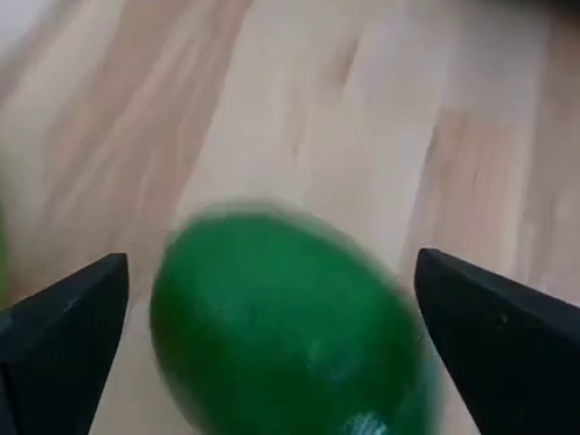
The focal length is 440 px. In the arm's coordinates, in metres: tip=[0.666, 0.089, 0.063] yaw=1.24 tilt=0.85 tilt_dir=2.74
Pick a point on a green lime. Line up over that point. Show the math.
Green lime: pixel (285, 321)
Going straight down, the gripper lands at: (270, 269)
Error right in the image: about 0.003 m
Error up in the image: about -0.014 m
Image right, in the arm's axes = (cos(yaw), sin(yaw)) = (cos(1.24), sin(1.24)) = (0.325, 0.946)
Image up, in the arm's axes = (-sin(yaw), cos(yaw)) = (-0.946, 0.325)
Move = error right * image right + error up * image up = 0.003 * (0.325, 0.946) + (-0.014) * (-0.946, 0.325) = (0.014, -0.002) m
Target = tip + move = (0.666, 0.089) + (0.014, -0.002) = (0.680, 0.087) m
Distance to move = sqrt(0.014^2 + (-0.002)^2) = 0.014 m
Lined up before moving (within 0.02 m)? 0.014 < 0.02, so yes
